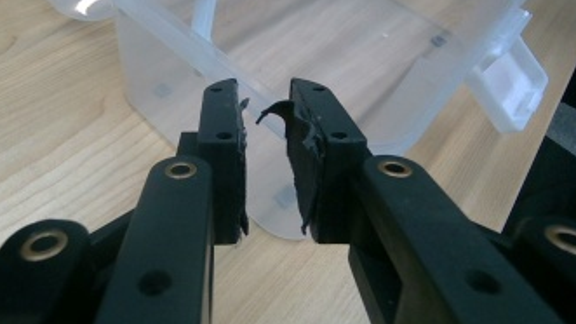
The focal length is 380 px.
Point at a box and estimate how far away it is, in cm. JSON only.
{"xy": [317, 7], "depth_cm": 38.0}
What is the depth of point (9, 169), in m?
0.227
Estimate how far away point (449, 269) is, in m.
0.052
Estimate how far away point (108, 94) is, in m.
0.274
